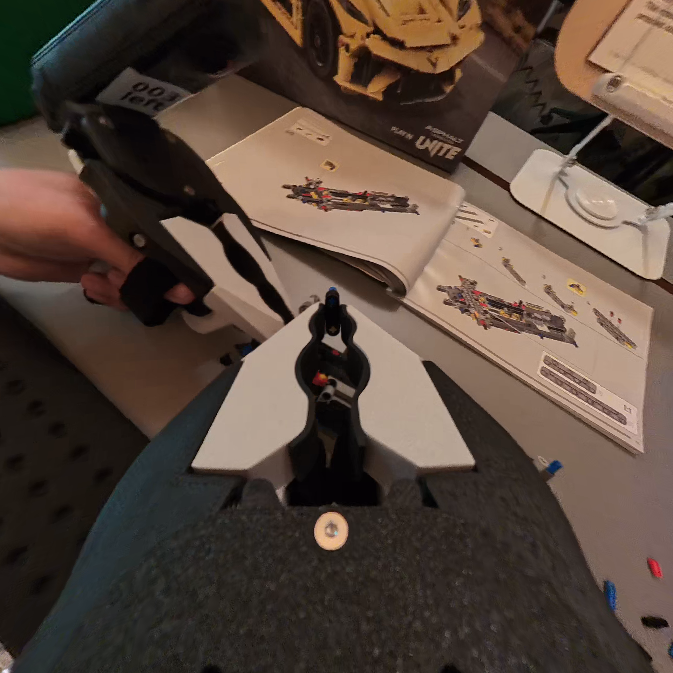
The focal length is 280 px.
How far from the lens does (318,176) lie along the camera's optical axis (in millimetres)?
342

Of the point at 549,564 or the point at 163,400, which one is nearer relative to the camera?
the point at 549,564

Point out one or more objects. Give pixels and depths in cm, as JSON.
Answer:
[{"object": "open instruction booklet", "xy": [528, 327], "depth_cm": 29.7}]

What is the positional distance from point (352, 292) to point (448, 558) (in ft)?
0.817

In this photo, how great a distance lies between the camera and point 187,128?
34.2cm

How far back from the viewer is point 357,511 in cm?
5.2

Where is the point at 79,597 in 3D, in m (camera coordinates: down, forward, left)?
(0.042, 0.045, 0.041)

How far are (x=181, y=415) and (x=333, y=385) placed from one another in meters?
0.109

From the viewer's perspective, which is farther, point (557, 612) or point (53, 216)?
point (53, 216)

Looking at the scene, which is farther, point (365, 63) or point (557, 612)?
point (365, 63)

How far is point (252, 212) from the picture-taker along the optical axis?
11.78 inches

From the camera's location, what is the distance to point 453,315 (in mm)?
286

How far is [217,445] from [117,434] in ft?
0.545

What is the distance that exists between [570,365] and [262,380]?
1.069ft

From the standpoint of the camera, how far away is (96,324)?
22.7 cm

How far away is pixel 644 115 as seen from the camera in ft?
0.871

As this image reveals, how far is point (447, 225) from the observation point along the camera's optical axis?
324mm

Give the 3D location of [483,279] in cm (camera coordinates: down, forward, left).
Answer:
(-6.3, 31.3, -16.3)
